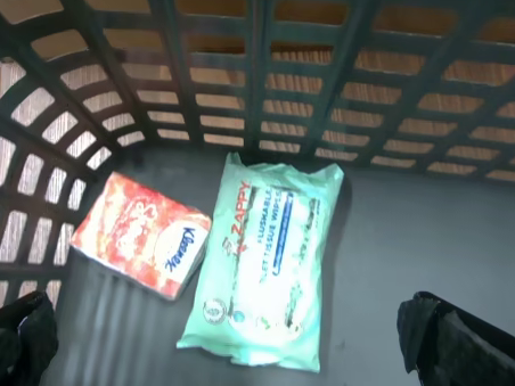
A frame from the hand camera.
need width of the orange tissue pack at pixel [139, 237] Approx. 7.4cm
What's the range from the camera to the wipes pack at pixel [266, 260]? Approx. 22.3cm
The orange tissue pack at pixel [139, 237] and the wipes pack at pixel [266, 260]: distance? Approx. 7.8cm
